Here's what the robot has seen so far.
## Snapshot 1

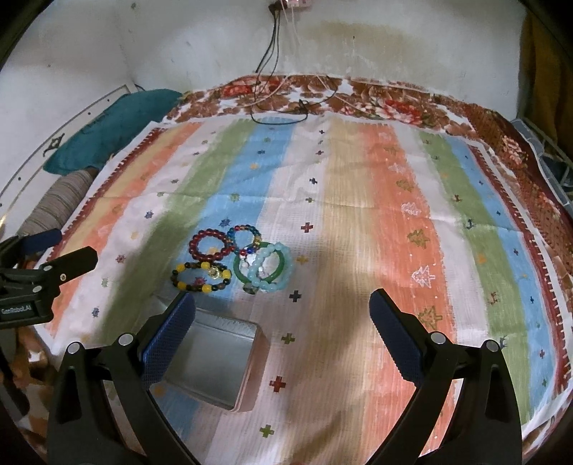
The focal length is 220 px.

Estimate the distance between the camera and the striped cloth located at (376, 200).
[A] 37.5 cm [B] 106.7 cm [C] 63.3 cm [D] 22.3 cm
A
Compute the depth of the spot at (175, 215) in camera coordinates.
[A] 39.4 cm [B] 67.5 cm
A
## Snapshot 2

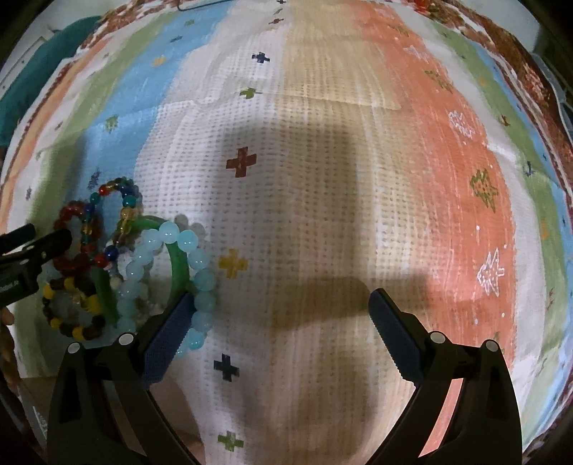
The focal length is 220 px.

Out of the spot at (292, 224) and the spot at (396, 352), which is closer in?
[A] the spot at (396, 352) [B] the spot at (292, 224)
A
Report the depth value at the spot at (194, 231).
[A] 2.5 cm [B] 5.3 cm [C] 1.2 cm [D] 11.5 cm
D
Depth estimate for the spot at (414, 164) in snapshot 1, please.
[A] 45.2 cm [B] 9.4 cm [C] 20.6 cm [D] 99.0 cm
A
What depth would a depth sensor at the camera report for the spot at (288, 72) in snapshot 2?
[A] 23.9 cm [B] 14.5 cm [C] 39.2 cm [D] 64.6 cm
B
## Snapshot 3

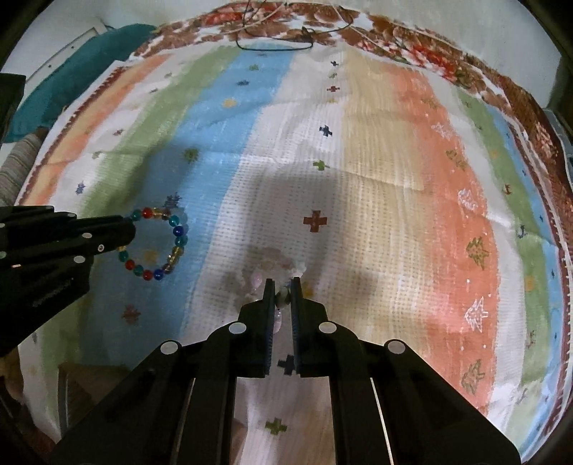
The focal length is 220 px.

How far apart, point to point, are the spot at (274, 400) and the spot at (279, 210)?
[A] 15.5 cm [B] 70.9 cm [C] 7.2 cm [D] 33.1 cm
A
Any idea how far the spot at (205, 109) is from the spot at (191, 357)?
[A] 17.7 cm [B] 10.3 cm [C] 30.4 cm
C
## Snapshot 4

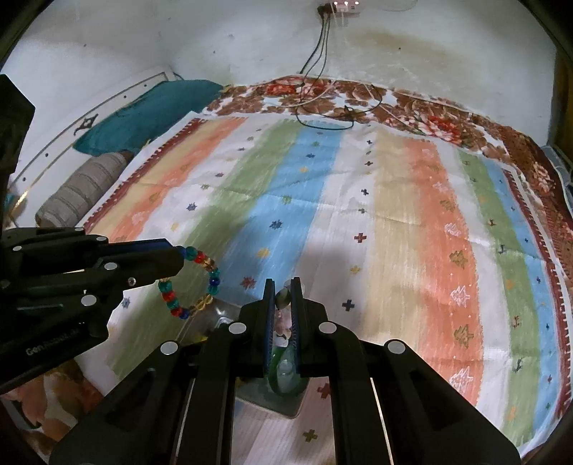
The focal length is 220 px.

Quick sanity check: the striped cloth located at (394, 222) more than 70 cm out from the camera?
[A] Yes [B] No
B
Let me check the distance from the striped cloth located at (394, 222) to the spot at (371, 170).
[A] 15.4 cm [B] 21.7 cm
A
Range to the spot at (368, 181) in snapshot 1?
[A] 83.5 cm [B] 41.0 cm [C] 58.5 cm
B
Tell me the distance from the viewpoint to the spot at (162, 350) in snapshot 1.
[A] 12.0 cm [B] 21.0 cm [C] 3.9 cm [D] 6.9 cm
D
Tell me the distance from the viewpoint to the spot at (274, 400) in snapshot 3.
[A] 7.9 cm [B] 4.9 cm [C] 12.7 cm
C
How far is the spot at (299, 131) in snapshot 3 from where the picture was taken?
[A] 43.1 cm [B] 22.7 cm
B
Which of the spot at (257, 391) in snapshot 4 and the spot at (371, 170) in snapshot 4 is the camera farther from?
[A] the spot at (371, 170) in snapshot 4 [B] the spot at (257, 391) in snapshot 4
A
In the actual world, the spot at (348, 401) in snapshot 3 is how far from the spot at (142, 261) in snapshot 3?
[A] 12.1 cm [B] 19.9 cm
B
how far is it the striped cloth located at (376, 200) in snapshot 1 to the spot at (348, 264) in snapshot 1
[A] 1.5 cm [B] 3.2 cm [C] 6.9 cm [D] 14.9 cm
D
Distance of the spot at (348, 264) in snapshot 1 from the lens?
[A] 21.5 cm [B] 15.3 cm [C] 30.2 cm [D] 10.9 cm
C
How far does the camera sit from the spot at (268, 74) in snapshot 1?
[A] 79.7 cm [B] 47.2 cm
A
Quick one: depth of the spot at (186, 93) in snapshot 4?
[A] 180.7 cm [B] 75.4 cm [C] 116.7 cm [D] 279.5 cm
B
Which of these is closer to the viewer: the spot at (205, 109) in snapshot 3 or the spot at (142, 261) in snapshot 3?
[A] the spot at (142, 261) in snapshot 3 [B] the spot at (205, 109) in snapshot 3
A
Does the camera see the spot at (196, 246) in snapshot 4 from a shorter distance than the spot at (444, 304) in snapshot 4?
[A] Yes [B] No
B
